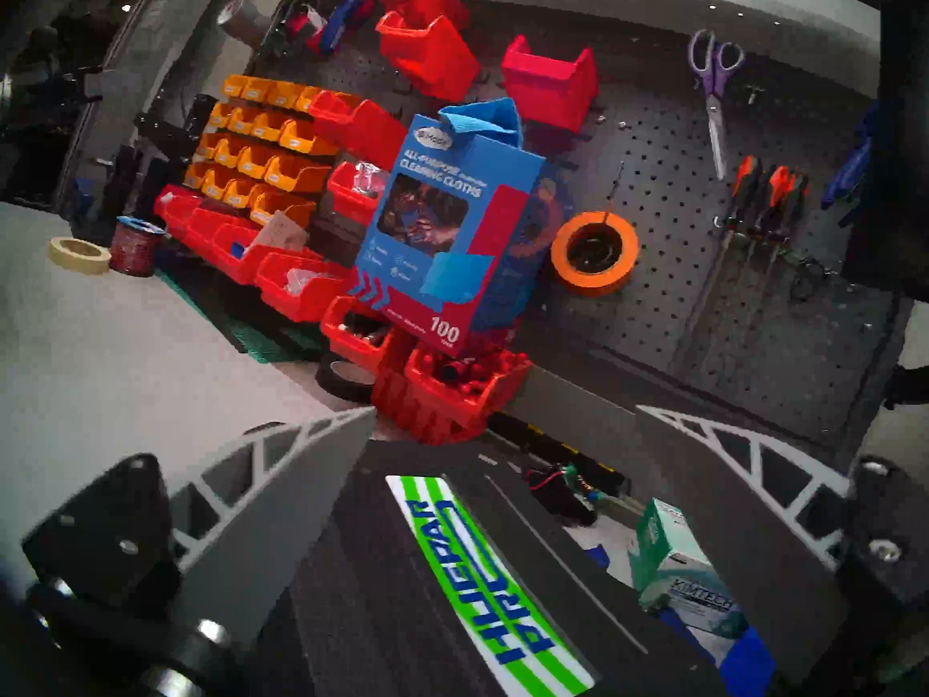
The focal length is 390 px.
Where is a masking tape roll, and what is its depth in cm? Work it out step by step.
Position in the image: (593, 250)
Endpoints: (575, 291), (612, 214)
Apparent size = √((612 - 575)² + (291 - 214)²) = 85 px
Actual size ≈ 12.1 cm
Distance from the camera = focal length × actual size / apparent size = 390 × 12.1 / 85 = 55.5 cm
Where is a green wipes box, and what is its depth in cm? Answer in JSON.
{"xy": [672, 572], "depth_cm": 35.7}
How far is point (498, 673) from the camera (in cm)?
13.2
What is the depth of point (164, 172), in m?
0.750
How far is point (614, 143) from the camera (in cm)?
57.7
